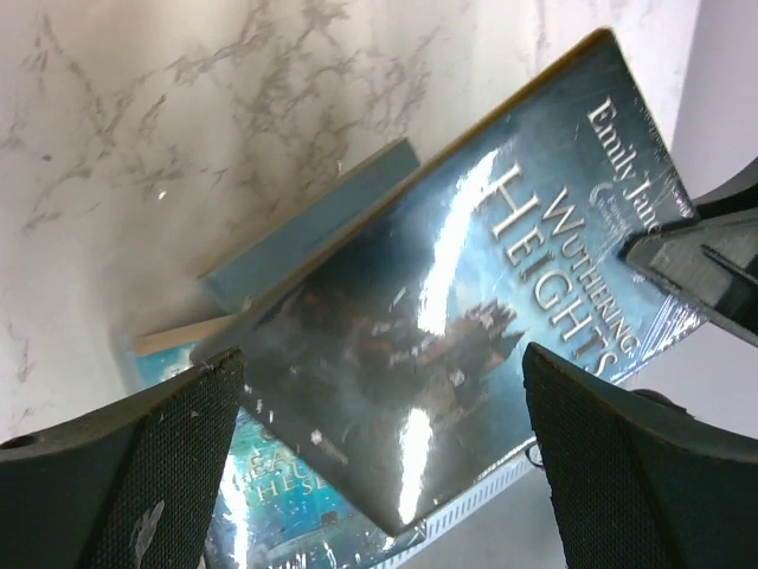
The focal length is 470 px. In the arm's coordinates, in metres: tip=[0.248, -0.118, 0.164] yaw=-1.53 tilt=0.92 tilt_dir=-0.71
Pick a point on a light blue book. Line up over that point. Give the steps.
Light blue book: pixel (251, 272)
Where the gripper would land: (294, 307)
Gap right in the image ≈ 0.023 m, after correcting for the viewing angle (in raw pixels, the point is left of the landing spot)
Gap up in the image ≈ -0.003 m
Image right, in the arm's axes = (cos(yaw), sin(yaw)) = (cos(-1.53), sin(-1.53)) = (0.041, -0.999)
Image up, in the arm's axes = (-sin(yaw), cos(yaw)) = (0.999, 0.041)
Move = gap right × image right + gap up × image up = 0.023 × (0.041, -0.999) + (-0.003) × (0.999, 0.041) = (-0.002, -0.023) m
New position = tip + move = (0.248, -0.118) + (-0.002, -0.023) = (0.246, -0.141) m
Length of the move = √((-0.002)² + (-0.023)²) = 0.023 m
Lined up before moving (within 0.02 m)? 0.023 ≥ 0.02, so no
